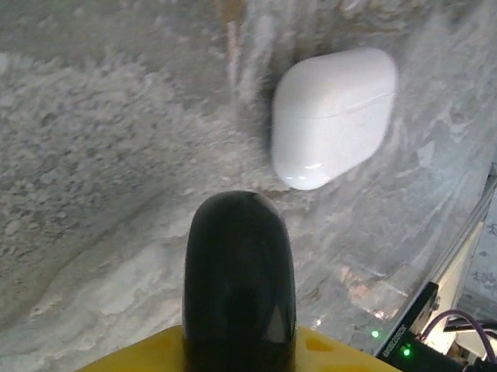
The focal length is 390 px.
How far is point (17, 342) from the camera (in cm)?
9.1
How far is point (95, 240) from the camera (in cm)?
9.7
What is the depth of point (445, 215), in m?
0.382
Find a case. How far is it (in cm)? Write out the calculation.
Location: (333, 116)
Edge pixels: (334, 53), (334, 178)
Size in pixels = 178 - 53 = 125 px
True size ≈ 4.2 cm
Distance from the camera = focal length × true size / size in pixels = 390 × 4.2 / 125 = 13.1 cm
